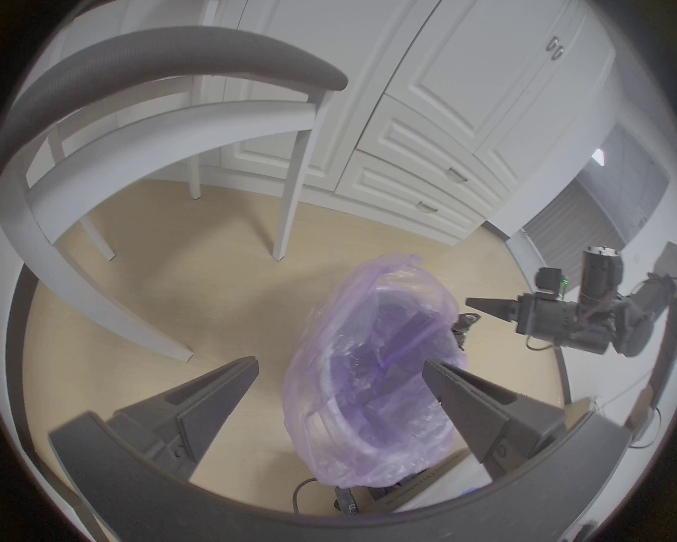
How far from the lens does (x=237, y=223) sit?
0.510 m

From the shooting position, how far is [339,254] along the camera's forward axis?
1.969 feet

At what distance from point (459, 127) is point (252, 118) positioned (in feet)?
2.055

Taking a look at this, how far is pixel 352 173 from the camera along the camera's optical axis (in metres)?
0.573

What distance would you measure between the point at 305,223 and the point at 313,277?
0.218 meters

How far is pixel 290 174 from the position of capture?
29.8 centimetres

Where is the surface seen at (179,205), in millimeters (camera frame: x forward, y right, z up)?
(452, -514, 211)

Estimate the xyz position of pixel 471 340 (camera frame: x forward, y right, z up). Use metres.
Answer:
(0.613, 0.539, -0.281)

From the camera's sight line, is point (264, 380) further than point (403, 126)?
No

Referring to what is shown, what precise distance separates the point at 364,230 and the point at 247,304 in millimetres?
511

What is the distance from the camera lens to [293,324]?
0.419 m

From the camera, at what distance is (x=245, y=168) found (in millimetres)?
507

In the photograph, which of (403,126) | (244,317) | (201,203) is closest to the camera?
(244,317)

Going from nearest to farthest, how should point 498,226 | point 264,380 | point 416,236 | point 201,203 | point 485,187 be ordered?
point 264,380 < point 201,203 < point 485,187 < point 416,236 < point 498,226

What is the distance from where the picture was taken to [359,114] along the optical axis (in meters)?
0.406

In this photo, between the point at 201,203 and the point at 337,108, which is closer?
the point at 337,108

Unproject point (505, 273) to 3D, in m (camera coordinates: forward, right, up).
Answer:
(1.235, 1.443, -0.016)

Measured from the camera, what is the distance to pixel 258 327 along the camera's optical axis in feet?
1.261

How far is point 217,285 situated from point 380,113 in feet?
2.059

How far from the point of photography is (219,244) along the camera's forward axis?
0.451 metres

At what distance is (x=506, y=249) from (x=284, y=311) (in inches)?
98.62

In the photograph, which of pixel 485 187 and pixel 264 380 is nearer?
pixel 264 380

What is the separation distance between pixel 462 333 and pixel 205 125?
0.676m
